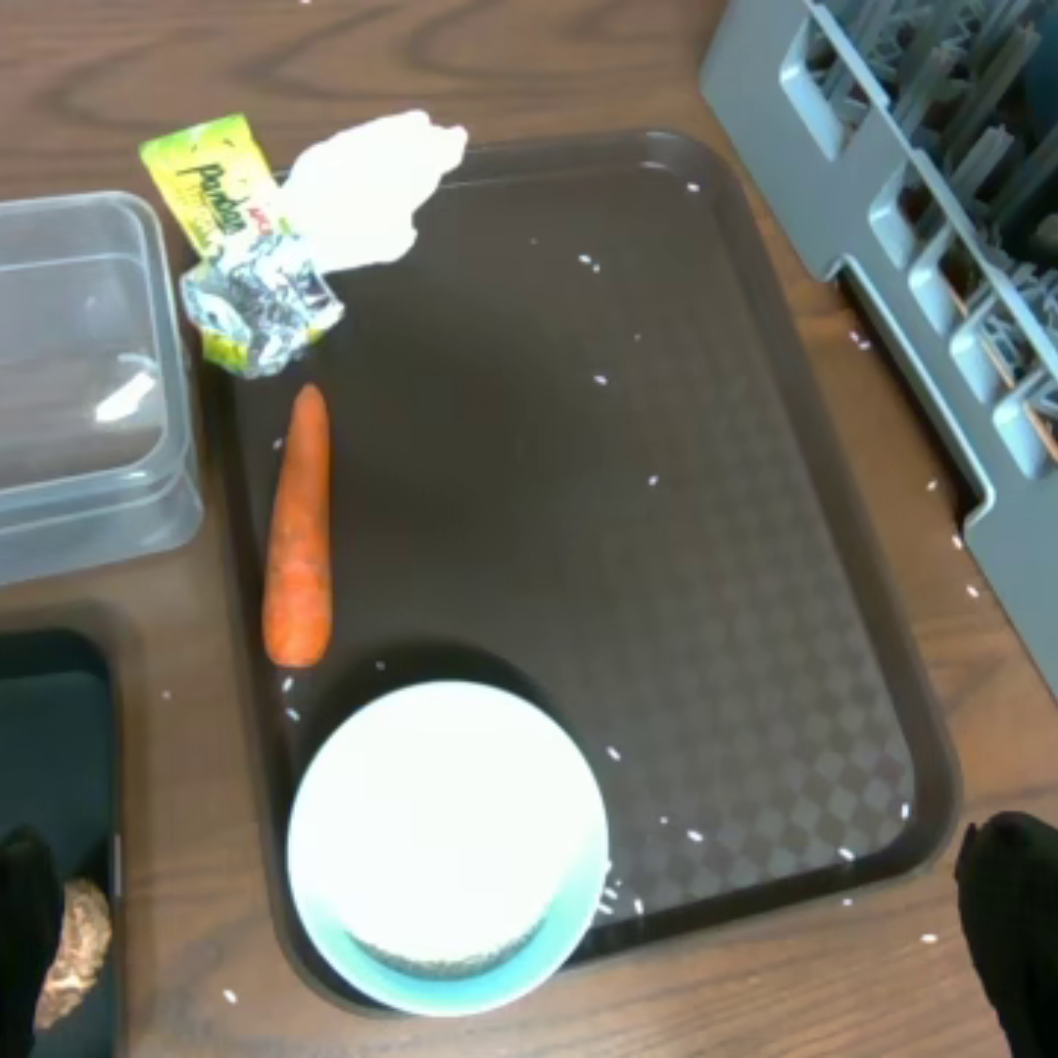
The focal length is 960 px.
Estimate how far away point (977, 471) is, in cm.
45.7
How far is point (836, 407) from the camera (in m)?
0.500
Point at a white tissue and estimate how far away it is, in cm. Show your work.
Pixel: (365, 177)
Endpoints: (297, 231), (462, 148)
Span in pixels = √((462 − 297)² + (231 − 148)²) = 185 px
True span ≈ 10.0 cm
Distance = focal length × true span ÷ span in pixels = 960 × 10.0 ÷ 185 = 51.9 cm
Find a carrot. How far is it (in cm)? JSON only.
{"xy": [301, 592], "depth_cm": 40.6}
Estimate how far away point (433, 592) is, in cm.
43.9
